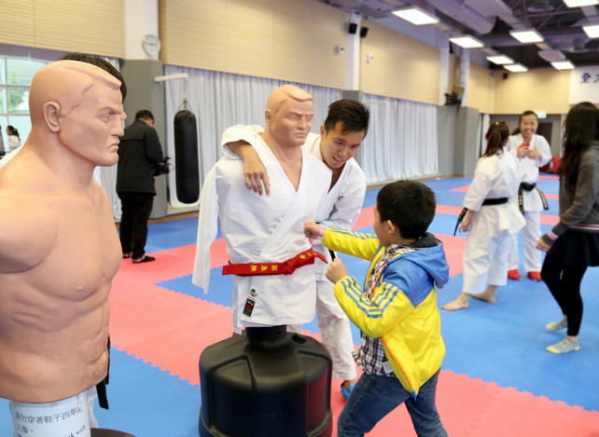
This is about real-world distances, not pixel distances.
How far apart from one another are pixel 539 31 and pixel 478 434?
13389mm

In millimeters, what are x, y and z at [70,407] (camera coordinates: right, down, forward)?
(-490, 405, 1086)

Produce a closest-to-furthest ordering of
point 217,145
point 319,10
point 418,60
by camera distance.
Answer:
1. point 217,145
2. point 319,10
3. point 418,60

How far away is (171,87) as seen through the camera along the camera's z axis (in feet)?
23.8

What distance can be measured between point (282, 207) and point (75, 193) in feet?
2.79

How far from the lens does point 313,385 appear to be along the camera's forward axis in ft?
6.39

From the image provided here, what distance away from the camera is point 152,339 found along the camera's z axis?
317 cm

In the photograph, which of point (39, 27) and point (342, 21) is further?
point (342, 21)

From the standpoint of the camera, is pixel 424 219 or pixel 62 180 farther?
pixel 424 219

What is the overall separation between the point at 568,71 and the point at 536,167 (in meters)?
15.0

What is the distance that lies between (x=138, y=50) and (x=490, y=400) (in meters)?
6.02

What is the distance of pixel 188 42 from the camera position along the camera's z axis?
720cm

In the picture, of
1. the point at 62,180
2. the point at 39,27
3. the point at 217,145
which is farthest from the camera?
the point at 217,145

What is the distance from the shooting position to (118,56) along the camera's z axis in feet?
21.4

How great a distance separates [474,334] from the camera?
3.38 m

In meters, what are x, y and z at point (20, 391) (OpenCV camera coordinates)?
(-0.57, 0.35, 1.03)

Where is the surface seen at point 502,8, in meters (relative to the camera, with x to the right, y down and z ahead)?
(3.99, -4.12, 9.97)

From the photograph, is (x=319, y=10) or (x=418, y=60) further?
(x=418, y=60)

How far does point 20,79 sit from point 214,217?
554 centimetres

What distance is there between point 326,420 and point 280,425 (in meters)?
0.27

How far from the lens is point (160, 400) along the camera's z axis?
8.11 feet

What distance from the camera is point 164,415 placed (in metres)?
2.35

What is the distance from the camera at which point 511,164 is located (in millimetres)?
3877
